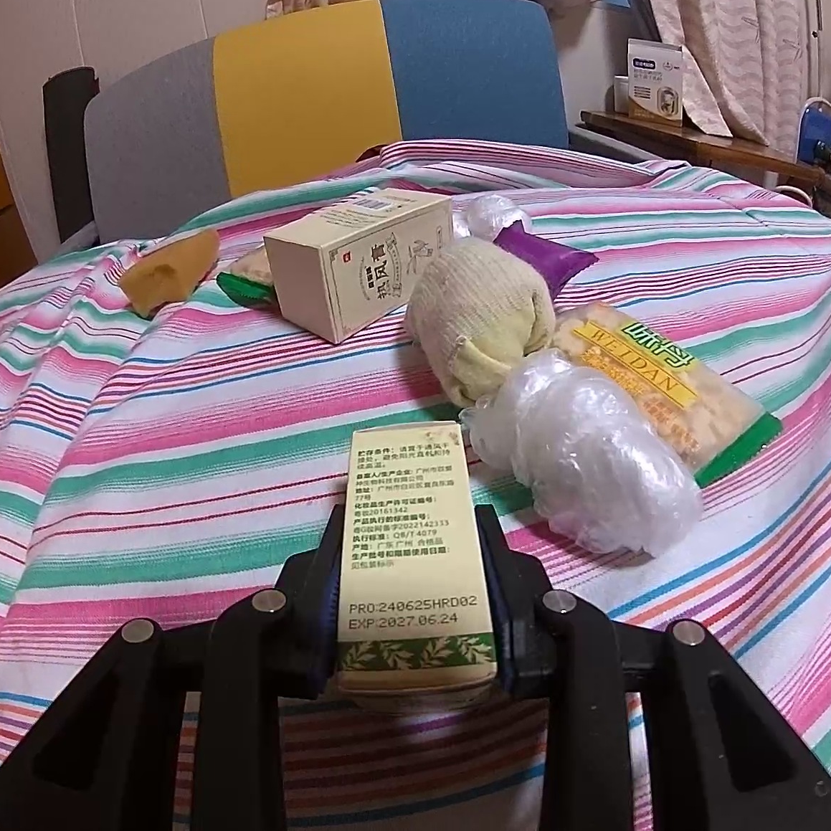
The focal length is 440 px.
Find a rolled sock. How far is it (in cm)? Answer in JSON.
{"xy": [480, 315], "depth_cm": 14.6}
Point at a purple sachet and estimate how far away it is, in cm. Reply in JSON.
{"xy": [544, 254], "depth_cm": 20.1}
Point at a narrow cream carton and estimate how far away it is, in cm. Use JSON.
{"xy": [411, 545], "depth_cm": 9.2}
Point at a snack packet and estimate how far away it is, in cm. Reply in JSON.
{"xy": [659, 387], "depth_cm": 13.9}
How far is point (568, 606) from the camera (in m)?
0.074
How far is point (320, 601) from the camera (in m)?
0.079
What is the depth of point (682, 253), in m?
0.271
